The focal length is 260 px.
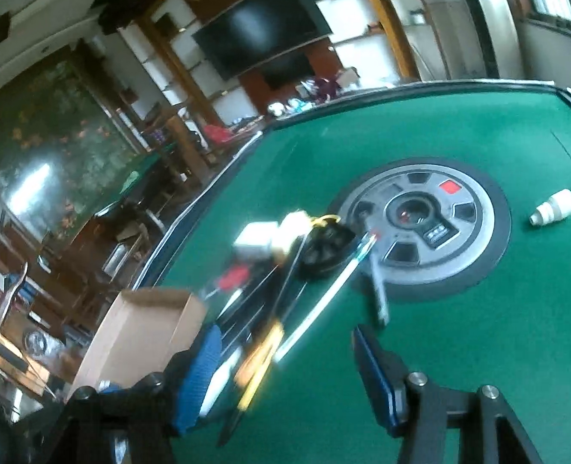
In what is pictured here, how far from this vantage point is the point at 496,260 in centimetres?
18.1

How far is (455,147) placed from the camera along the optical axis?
315 millimetres

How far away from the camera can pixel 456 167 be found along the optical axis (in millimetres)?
284

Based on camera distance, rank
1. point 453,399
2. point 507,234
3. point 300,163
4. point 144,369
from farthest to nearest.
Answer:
point 300,163
point 144,369
point 507,234
point 453,399

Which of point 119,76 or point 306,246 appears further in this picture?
point 119,76

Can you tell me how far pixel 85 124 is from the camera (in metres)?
2.401

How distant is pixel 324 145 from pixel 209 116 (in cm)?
282.4

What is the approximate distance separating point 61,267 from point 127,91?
2.587 m

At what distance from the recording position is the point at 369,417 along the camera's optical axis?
0.149 meters

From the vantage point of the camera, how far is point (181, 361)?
6.8 cm

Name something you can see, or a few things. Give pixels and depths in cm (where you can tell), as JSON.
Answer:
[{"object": "small white fitting", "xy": [554, 209]}, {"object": "round grey console", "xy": [422, 224], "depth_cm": 25.2}]

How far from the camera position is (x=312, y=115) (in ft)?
2.180

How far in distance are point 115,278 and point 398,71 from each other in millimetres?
2734

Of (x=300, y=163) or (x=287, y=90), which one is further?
(x=287, y=90)

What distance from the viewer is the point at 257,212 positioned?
426 millimetres

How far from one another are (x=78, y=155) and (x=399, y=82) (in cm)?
342.9

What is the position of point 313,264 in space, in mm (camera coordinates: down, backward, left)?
(31, -254, -27)

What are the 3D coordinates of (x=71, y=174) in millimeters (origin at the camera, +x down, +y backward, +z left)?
(-744, -2288, 2468)
